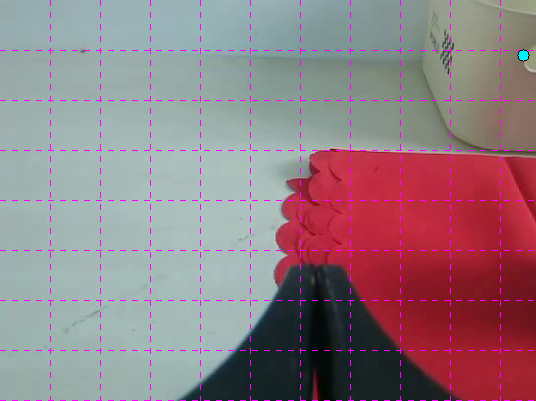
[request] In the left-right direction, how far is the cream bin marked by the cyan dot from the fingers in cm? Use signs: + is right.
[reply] +18.0
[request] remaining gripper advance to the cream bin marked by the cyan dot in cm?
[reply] 33.2
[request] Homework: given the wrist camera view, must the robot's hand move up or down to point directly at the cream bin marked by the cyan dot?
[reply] up
